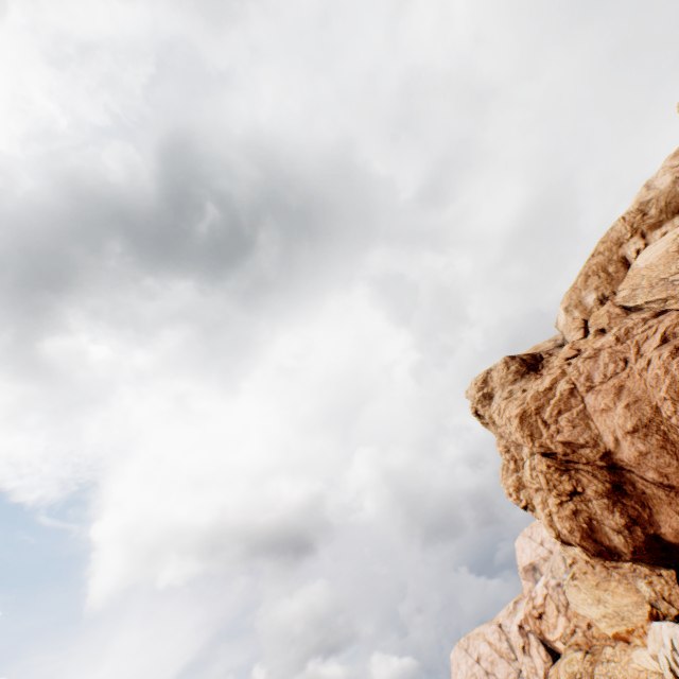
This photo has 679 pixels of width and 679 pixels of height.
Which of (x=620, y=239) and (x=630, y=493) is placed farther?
(x=620, y=239)

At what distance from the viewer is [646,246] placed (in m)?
28.9

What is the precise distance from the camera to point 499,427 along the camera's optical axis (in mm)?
33531

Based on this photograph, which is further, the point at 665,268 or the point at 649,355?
the point at 665,268

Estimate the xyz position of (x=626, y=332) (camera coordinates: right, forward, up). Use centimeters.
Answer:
(1832, 2167, 44)

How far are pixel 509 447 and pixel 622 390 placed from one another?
11.9 metres

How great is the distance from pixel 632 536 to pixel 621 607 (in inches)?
2263

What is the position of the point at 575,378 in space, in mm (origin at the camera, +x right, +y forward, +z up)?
(16720, 24047, -2743)

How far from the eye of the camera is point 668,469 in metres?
18.7

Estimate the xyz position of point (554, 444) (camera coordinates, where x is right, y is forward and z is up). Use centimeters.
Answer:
(1492, 2358, -726)

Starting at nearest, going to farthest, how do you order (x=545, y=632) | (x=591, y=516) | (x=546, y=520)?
(x=591, y=516) < (x=546, y=520) < (x=545, y=632)

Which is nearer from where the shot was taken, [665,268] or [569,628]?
[665,268]

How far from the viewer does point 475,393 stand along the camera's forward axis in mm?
40125

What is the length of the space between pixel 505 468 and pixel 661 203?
2645 cm

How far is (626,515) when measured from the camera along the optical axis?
20.9 m

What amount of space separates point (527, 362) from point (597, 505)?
17.3m

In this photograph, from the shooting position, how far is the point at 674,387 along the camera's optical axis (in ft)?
60.0

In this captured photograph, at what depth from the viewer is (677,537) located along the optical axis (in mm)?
19188

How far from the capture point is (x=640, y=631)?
55.2 meters

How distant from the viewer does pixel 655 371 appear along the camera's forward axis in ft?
63.1

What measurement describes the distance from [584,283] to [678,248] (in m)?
8.39

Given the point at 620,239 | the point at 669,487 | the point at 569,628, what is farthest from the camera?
the point at 569,628

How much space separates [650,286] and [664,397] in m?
9.51
